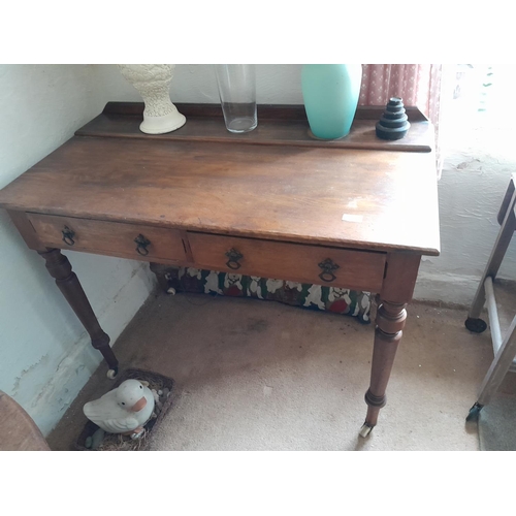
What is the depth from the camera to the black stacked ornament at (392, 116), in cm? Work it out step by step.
Edge pixels: (392, 97), (392, 140)
True span parallel to the image plane ≈ 10.9 cm
Span in pixels = 140 − 97 = 43 px
Focal length ≈ 400 px
Distance = focal length × true span ÷ span in pixels = 400 × 10.9 ÷ 43 = 101.4 cm
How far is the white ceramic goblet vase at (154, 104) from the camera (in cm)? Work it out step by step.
Edge pixels: (145, 64), (160, 134)
True span parallel to the image plane ≈ 20.8 cm
Span in pixels = √((160 − 145)² + (134 − 64)²) = 72 px
Distance = focal length × true span ÷ span in pixels = 400 × 20.8 ÷ 72 = 115.6 cm
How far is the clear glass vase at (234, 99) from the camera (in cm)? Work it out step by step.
Edge pixels: (235, 64), (238, 133)
True span parallel to the image plane ≈ 19.7 cm
Span in pixels = √((238 − 235)² + (133 − 64)²) = 69 px
Distance = focal length × true span ÷ span in pixels = 400 × 19.7 ÷ 69 = 114.2 cm
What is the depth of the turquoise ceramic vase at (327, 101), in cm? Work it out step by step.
Edge pixels: (331, 64), (331, 140)
True span parallel to the image plane ≈ 18.6 cm
Span in pixels = 140 − 64 = 76 px
Distance = focal length × true span ÷ span in pixels = 400 × 18.6 ÷ 76 = 97.9 cm
